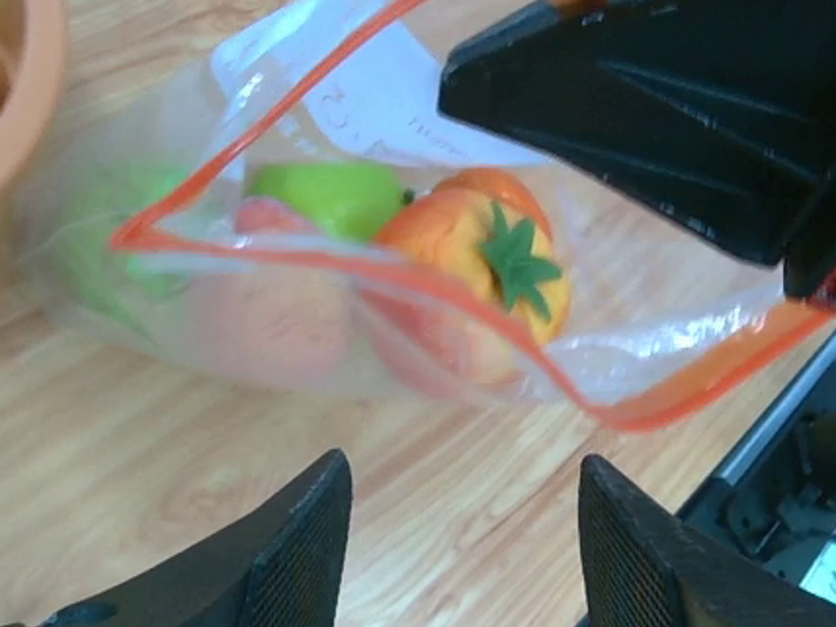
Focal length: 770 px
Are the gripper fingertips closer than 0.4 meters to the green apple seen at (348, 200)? Yes.
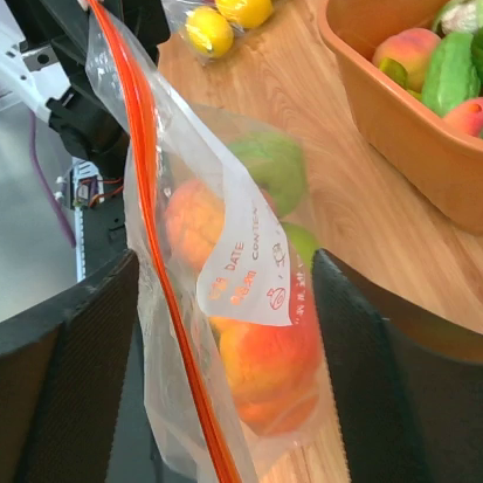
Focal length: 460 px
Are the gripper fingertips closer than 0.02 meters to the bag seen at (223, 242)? Yes.
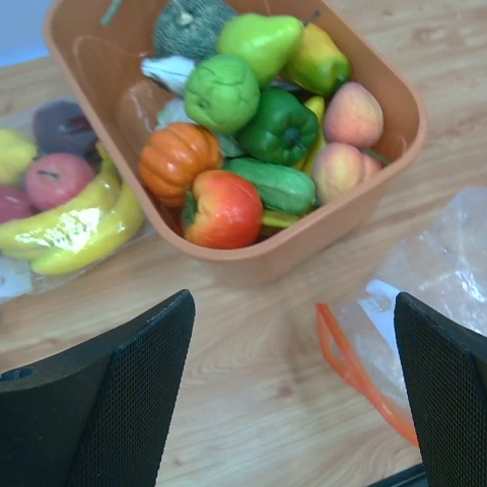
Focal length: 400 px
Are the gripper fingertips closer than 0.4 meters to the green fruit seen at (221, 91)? Yes.
